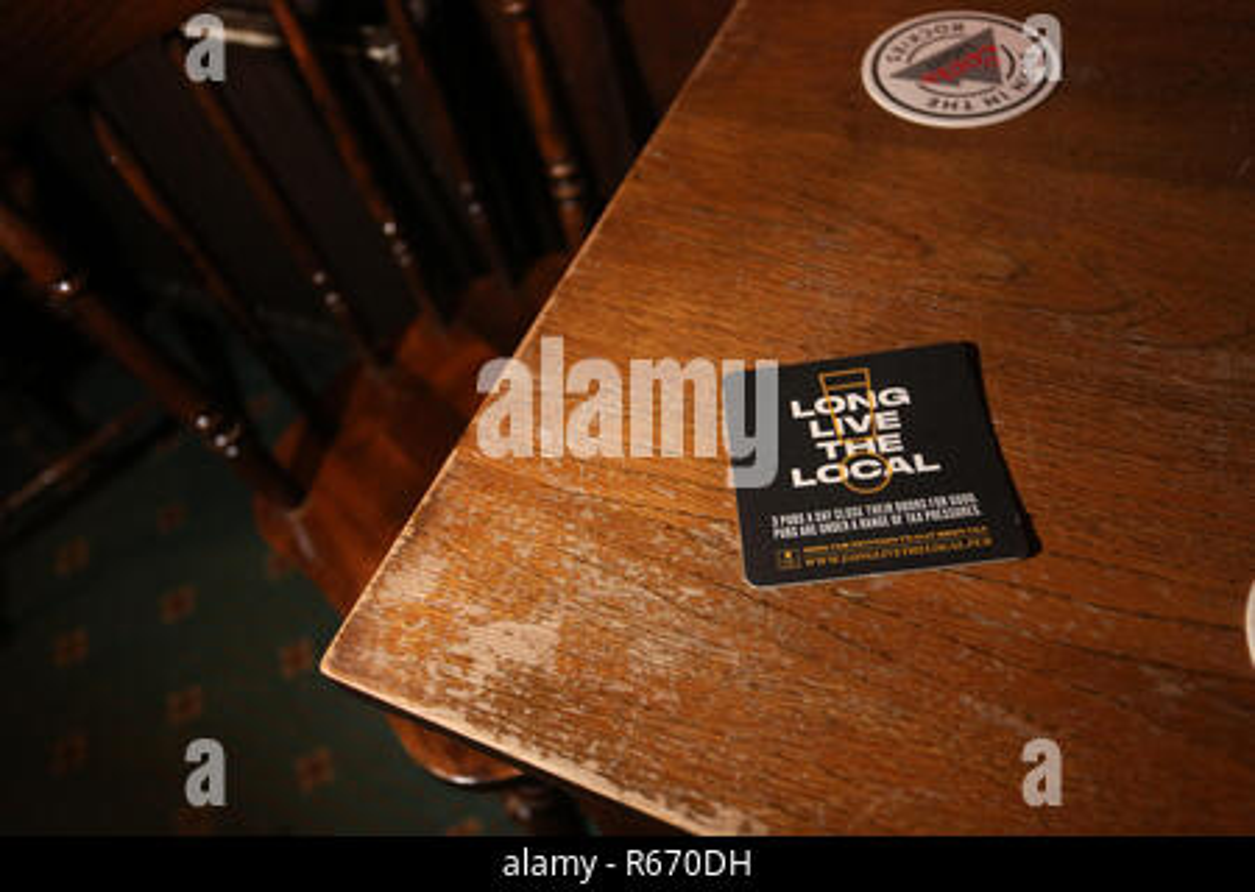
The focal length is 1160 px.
Operator: Looking at this photo, what's the depth of the turned wooden spindle at (280, 213), in centimeters?
Robot: Approx. 88.8 cm.
Operator: What gripper opening do I need for the turned wooden spindle at (280, 213), in centimeters?
Robot: Approx. 2.0 cm.
